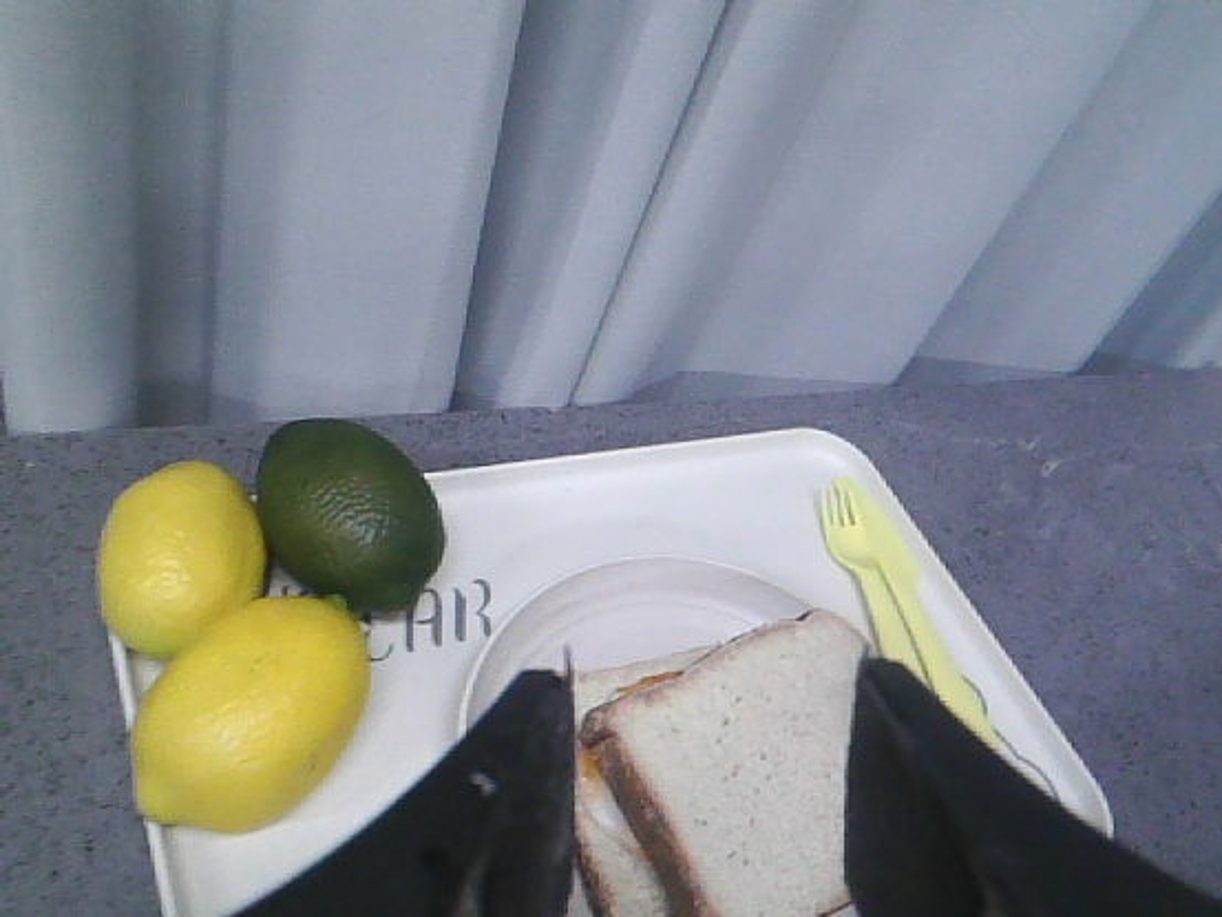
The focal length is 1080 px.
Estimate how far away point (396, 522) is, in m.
0.415
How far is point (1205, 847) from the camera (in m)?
0.516
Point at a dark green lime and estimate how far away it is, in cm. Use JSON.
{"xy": [350, 511], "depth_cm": 40.7}
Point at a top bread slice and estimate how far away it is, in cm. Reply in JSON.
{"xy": [752, 787], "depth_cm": 39.3}
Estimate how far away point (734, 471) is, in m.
0.581
